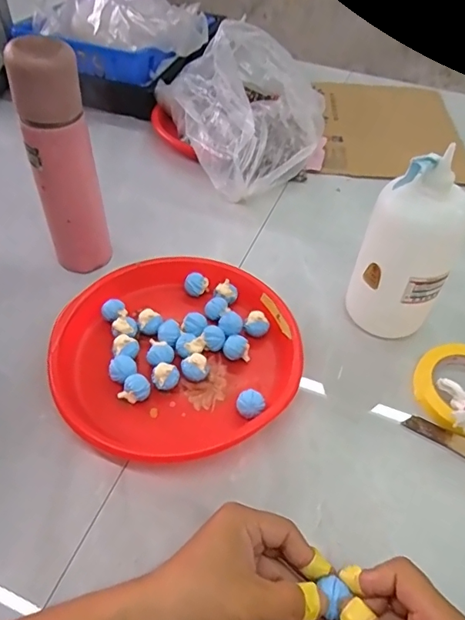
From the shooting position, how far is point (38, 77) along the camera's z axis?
0.420 meters

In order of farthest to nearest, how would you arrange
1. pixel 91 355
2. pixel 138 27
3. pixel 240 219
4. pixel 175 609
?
pixel 138 27
pixel 240 219
pixel 91 355
pixel 175 609

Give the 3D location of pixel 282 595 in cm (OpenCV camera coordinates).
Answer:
(3.3, 18.9, 31.8)

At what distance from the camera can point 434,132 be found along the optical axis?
86.4 cm

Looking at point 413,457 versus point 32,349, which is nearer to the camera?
point 413,457

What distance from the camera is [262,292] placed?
553 millimetres

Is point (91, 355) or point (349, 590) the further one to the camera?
point (91, 355)

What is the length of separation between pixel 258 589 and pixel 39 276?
1.435 feet

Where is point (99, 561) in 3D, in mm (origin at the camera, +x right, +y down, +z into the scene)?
(-108, 205, 392)

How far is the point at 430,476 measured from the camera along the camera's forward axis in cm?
43.6

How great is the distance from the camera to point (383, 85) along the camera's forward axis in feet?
3.175

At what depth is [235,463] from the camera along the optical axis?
450 millimetres

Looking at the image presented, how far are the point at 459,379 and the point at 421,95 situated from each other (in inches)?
26.50

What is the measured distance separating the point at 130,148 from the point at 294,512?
2.082 feet

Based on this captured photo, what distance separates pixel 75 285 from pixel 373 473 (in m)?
0.401

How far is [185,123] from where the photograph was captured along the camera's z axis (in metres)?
0.743

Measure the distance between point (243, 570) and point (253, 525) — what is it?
3.1cm

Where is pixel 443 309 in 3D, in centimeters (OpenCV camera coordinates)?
(26.0, 0.0, 59.2)

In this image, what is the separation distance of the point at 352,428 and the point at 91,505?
252mm

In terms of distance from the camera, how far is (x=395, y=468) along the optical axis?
0.444 meters

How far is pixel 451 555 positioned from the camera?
0.398 metres

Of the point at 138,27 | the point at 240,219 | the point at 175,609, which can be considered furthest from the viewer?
the point at 138,27

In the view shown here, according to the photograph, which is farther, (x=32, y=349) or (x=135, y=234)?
(x=135, y=234)
